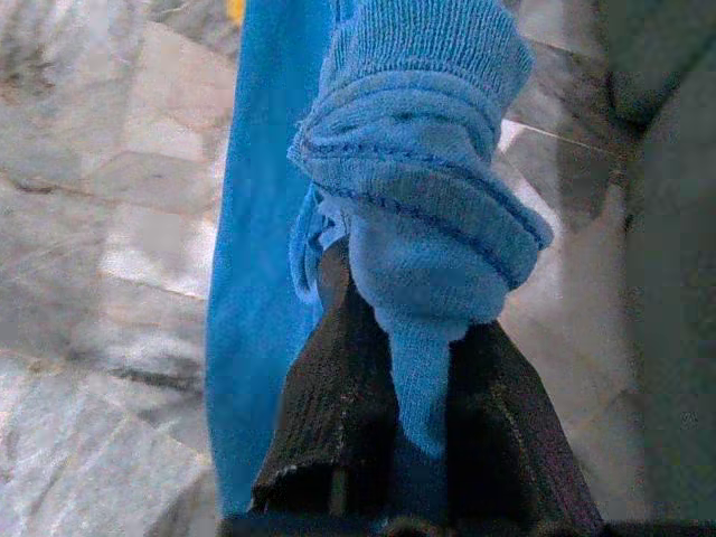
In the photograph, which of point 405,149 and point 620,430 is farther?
point 620,430

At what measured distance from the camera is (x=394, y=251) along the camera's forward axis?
0.062m

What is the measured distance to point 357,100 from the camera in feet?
0.230

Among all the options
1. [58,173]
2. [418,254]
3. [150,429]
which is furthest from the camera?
[58,173]

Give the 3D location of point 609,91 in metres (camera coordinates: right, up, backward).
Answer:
(0.586, 0.407, -1.042)

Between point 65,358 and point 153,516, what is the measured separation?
0.284m

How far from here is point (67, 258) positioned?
791 mm

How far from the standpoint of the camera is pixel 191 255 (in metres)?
0.810

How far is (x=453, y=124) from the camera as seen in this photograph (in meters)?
0.066

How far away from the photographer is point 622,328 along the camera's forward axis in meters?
0.818

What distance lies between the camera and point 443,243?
62 mm

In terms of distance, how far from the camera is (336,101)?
7.3cm

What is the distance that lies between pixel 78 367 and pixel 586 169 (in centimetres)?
101.9

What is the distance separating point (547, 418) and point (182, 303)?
0.782 meters

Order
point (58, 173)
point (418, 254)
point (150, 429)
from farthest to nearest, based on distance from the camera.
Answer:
point (58, 173) → point (150, 429) → point (418, 254)

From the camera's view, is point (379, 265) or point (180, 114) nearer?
point (379, 265)

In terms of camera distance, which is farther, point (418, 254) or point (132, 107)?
point (132, 107)

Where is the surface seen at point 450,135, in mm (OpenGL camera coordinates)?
(13, 19, -65)

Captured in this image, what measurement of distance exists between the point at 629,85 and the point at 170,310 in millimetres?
991

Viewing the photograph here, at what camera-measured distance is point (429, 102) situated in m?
0.067

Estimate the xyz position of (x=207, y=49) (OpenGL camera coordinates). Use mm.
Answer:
(-337, 490, -1018)

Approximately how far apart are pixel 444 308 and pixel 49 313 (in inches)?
34.09

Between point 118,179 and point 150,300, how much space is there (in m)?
0.264
